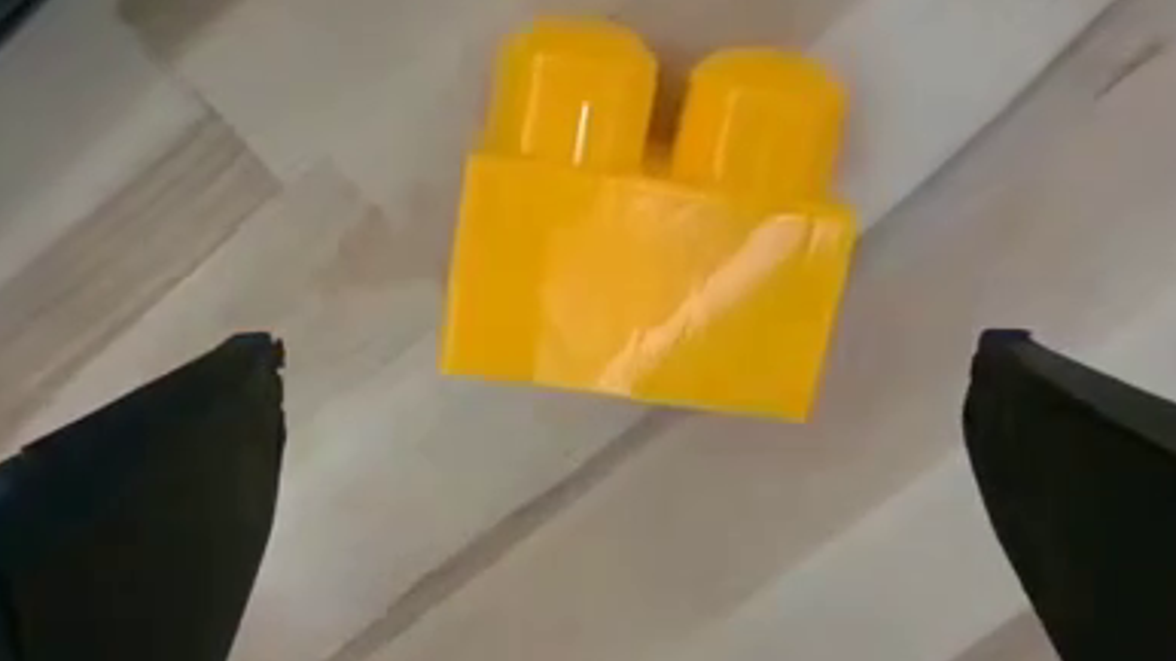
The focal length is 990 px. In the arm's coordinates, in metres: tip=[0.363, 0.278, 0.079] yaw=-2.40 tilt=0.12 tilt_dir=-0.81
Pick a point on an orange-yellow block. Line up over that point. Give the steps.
Orange-yellow block: at (650, 263)
Where the gripper would land: (607, 248)
Error right in the picture ≈ 0.007 m
Error up in the picture ≈ -0.003 m
Picture right, in the arm's axes = (cos(yaw), sin(yaw)) = (cos(-2.40), sin(-2.40)) = (-0.737, -0.675)
Picture up, in the arm's axes = (-sin(yaw), cos(yaw)) = (0.675, -0.737)
Move = error right * picture right + error up * picture up = 0.007 * (-0.737, -0.675) + (-0.003) * (0.675, -0.737) = (-0.007, -0.003) m
Goal = tip + move = (0.363, 0.278) + (-0.007, -0.003) = (0.356, 0.275) m
Length of the move = sqrt((-0.007)^2 + (-0.003)^2) = 0.008 m
Lined up before moving (within 0.02 m)? 0.008 < 0.02, so yes
